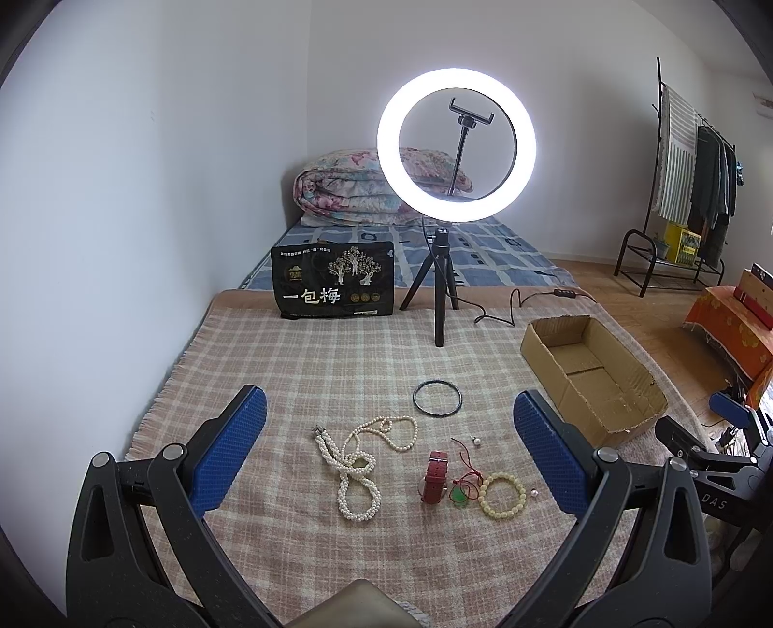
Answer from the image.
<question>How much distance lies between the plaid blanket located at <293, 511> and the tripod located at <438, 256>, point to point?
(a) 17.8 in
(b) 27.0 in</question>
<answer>a</answer>
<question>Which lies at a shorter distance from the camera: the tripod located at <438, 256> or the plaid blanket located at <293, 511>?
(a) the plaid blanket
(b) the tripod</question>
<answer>a</answer>
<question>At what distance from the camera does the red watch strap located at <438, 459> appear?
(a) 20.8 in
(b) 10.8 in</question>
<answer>b</answer>
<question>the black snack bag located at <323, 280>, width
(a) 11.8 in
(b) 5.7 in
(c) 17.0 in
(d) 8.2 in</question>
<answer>b</answer>
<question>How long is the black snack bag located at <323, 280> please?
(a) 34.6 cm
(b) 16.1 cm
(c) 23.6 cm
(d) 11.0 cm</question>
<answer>c</answer>
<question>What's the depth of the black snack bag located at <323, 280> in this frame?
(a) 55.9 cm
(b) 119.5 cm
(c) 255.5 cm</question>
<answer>a</answer>
